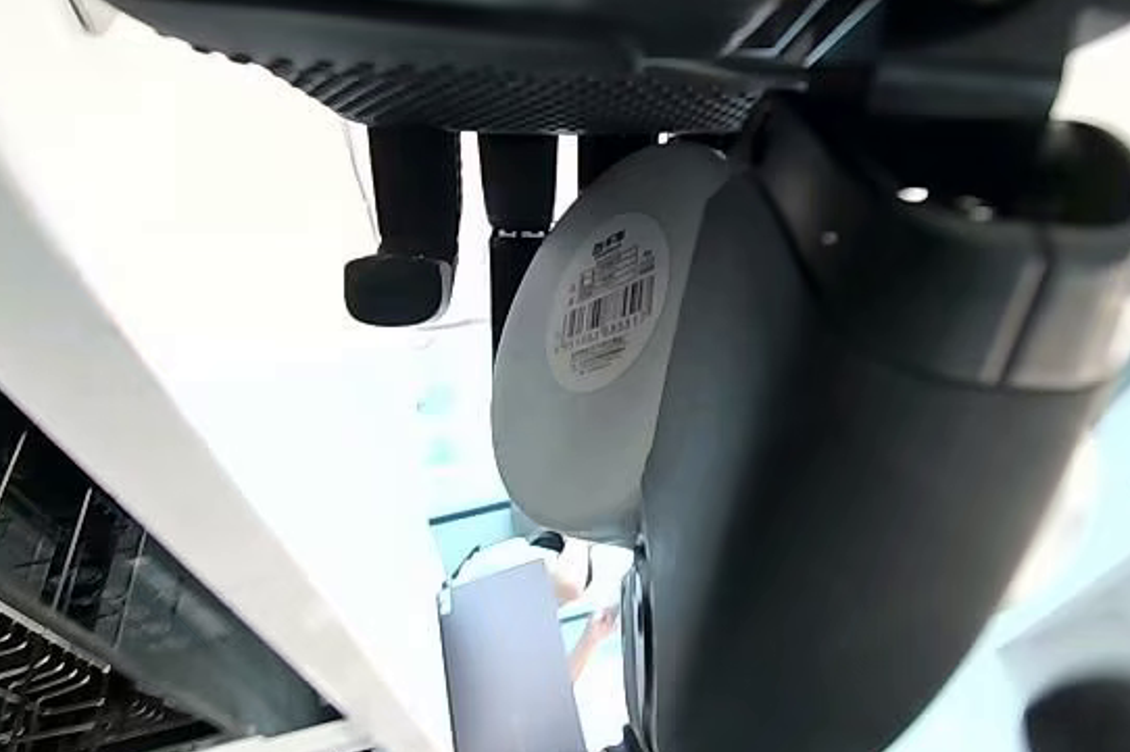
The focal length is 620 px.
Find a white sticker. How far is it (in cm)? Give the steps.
Location: (613, 286)
Endpoints: (580, 391), (639, 215)
Apparent size = sqrt((639 - 580)^2 + (391 - 215)^2) = 186 px
Physical size: about 2.8 cm
Distance from the camera = focal length * physical size / apparent size = 620 * 2.8 / 186 = 9.3 cm
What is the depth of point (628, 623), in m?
0.085
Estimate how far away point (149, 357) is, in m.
0.188
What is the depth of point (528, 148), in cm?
13.3
